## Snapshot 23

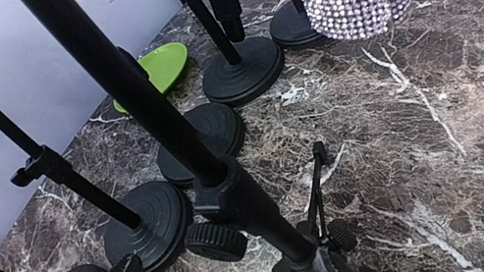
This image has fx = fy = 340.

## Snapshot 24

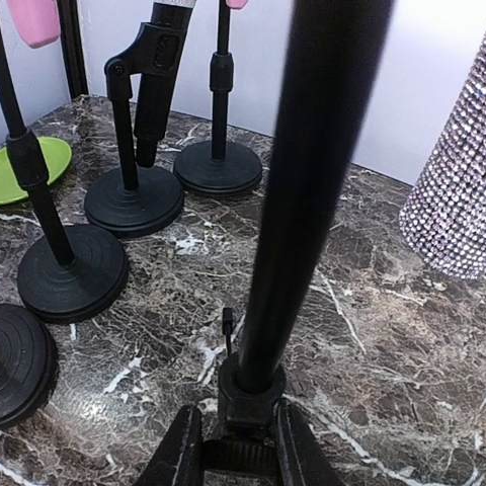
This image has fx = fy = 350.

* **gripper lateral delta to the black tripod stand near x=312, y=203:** right by 0.9 centimetres
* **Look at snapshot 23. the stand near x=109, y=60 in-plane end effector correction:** left by 3.1 centimetres, then up by 6.1 centimetres
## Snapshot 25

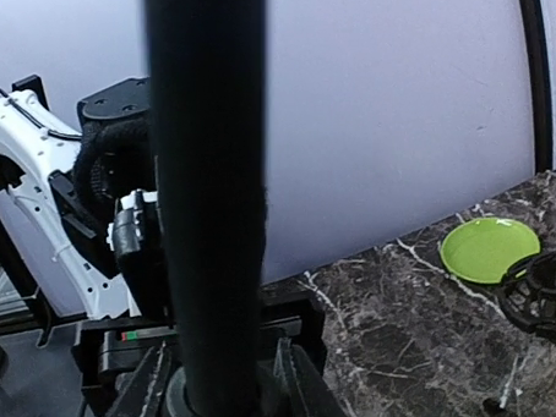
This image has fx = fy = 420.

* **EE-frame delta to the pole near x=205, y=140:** left by 0.2 centimetres, then up by 7.0 centimetres, then back by 2.3 centimetres
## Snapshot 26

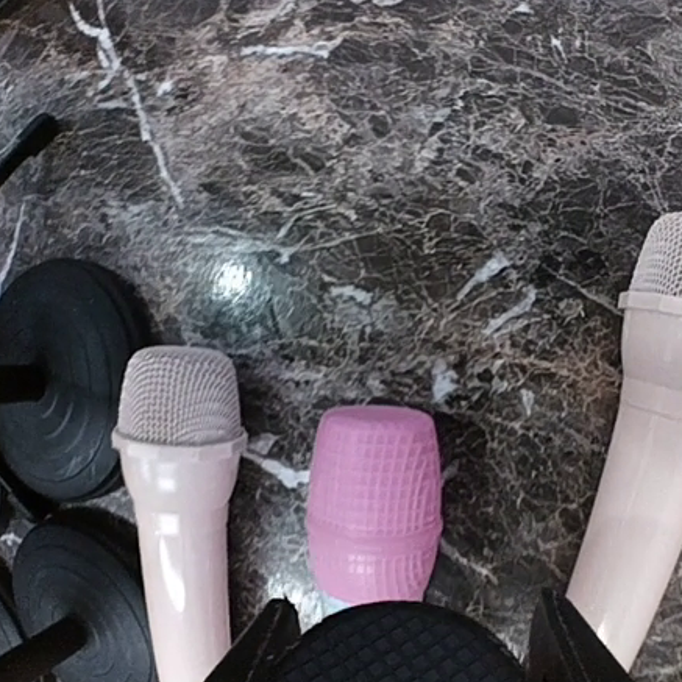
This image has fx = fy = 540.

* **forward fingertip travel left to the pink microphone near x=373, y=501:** 5.8 centimetres
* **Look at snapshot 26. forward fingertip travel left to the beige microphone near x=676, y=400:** 6.3 centimetres
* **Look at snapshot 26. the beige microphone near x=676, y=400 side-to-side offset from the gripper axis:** right by 7.6 centimetres
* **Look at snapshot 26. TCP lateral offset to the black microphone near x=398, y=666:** left by 0.3 centimetres
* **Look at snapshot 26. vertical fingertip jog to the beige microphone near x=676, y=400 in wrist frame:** up by 1.3 centimetres
